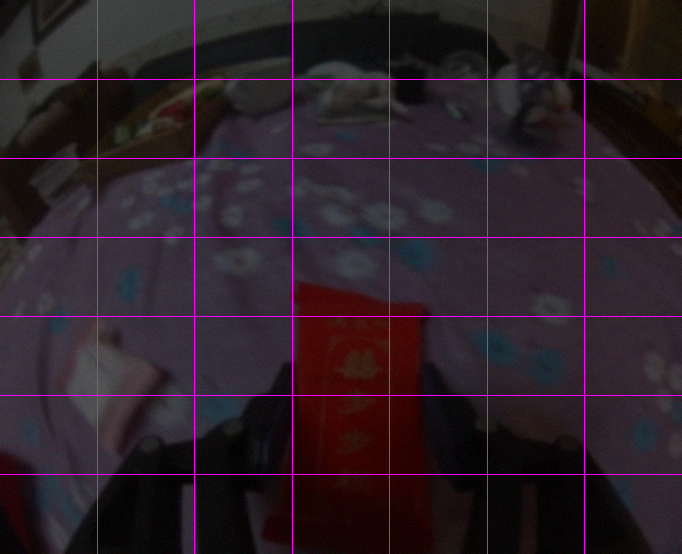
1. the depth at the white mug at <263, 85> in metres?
around 0.286 meters
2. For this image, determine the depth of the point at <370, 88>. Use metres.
around 0.276 meters
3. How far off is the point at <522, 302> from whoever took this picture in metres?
around 0.140 meters
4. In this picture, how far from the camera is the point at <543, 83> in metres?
around 0.213 meters
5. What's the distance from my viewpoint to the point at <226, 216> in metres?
around 0.189 meters
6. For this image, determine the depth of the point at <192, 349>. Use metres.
around 0.132 meters
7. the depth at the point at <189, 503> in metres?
around 0.086 meters
